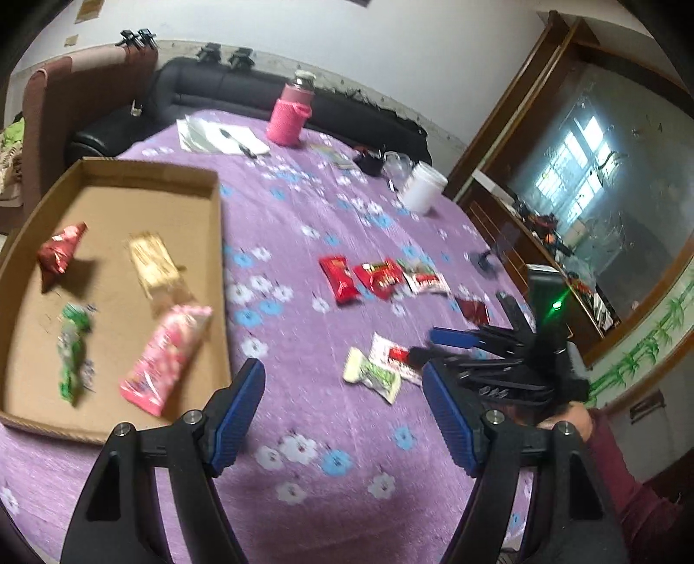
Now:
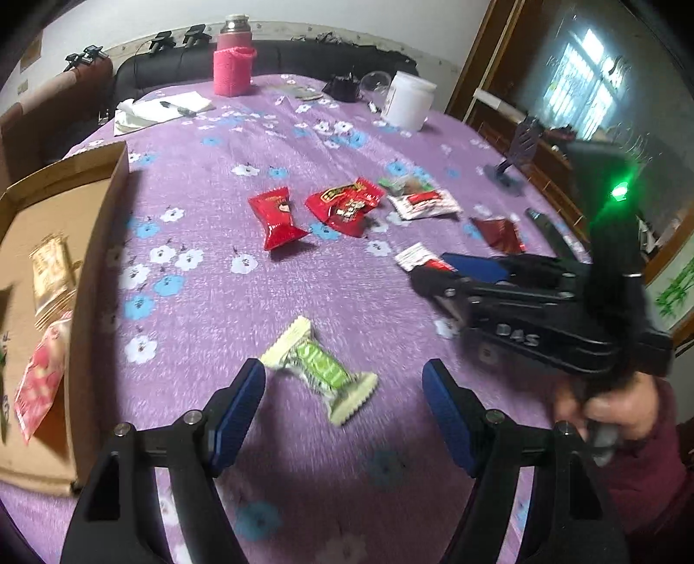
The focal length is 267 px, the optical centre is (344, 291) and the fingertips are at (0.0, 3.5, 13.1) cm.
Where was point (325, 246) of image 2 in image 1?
[367, 303]
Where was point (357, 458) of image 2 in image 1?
[389, 428]
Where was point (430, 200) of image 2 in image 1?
[430, 280]
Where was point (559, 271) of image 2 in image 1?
[513, 341]
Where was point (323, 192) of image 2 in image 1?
[365, 264]
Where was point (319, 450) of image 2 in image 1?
[371, 420]
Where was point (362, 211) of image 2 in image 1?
[392, 284]
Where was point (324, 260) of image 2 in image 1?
[368, 312]
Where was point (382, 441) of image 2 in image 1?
[402, 421]
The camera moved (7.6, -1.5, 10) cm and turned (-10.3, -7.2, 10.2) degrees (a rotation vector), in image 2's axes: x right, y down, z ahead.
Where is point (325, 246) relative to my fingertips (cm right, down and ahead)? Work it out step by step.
In image 1: (367, 303)
Lens distortion: small
Corrected for the turn = (367, 303) rotated by (10.3, 7.2, -10.2) degrees = (399, 247)
Parallax in x = 399 - 325 = 74 px
Pixels from centre = 399 - 344 = 55 px
Depth = (focal length · move right - pixels from centre · move ahead) / parallax = (267 · 7.6 - 55 · 10) / 74 = (2029.2 - 550) / 74 = 1479.2 / 74 = 20.0 cm
Right of the camera = (x - centre x) · depth / focal length = (325 - 344) · 20.0 / 267 = -1.4 cm
Down from the camera = (y - centre y) · depth / focal length = (246 - 291) · 20.0 / 267 = -3.4 cm
Offset = (right, down, depth) - fingertips = (-1.4, -3.4, 20.0) - (0.0, 3.5, 13.1) = (-1.4, -6.9, 6.9) cm
Between the fingers? no
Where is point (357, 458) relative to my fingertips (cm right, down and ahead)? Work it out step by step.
In image 1: (389, 428)
Lens distortion: large, but it mostly cancels out here
Corrected for the turn = (389, 428) rotated by (10.3, 7.2, -10.2) degrees = (439, 363)
Parallax in y = 363 - 458 = -95 px
Pixels from centre = 363 - 291 = 72 px
Depth = (focal length · move down - pixels from centre · move ahead) / parallax = (267 · (-1.5) - 72 · 10) / (-95) = (-400.5 - 720) / (-95) = -1120.5 / (-95) = 11.8 cm
Right of the camera ≈ 0.6 cm
Down from the camera ≈ 8.6 cm
Offset = (right, down, depth) - fingertips = (0.6, 8.6, 11.8) - (0.0, 3.5, 13.1) = (0.6, 5.1, -1.3) cm
Between the fingers? no
